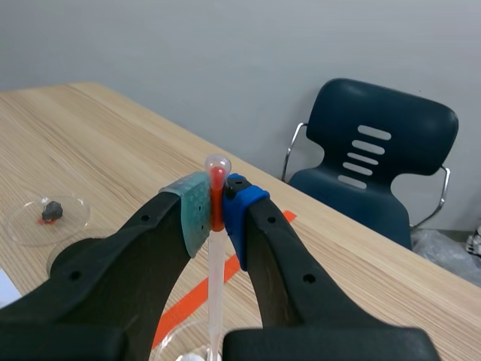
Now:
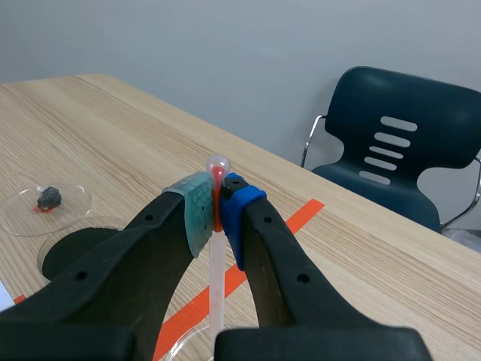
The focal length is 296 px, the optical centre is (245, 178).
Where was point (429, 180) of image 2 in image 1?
[402, 184]
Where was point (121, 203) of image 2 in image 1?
[116, 215]
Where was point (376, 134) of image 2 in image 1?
[353, 142]
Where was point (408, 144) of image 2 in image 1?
[383, 152]
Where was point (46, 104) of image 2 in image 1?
[42, 115]
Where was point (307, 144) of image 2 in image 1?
[289, 149]
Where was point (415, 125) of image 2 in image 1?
[389, 135]
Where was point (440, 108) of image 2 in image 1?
[411, 120]
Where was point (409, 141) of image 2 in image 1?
[383, 149]
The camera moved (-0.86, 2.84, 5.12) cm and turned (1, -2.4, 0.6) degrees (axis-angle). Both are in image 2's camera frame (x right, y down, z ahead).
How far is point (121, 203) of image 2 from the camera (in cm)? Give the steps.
In image 1: (116, 215)
Lens distortion: small
With the camera's turn undone = (116, 215) rotated by (-1, 2.4, -0.6) degrees = (131, 221)
Shift in y = 221 - 203 = 18 px
Pixels from centre = 221 - 178 = 43 px
Depth = (focal length * move down - pixels from centre * move ahead) / shift = (296 * 2.84 - 43 * 5.12) / 18 = (840.64 - 220.16) / 18 = 620.48 / 18 = 34.5 cm
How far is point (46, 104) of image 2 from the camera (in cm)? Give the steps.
In image 1: (42, 115)
Lens distortion: small
With the camera's turn undone = (42, 115) rotated by (-1, 2.4, -0.6) degrees = (60, 124)
Shift in y = 124 - 104 = 20 px
Pixels from centre = 124 - 178 = -54 px
Depth = (focal length * move down - pixels from centre * move ahead) / shift = (296 * 2.84 - (-54) * 5.12) / 20 = (840.64 - (-276.48)) / 20 = 1117.12 / 20 = 55.9 cm
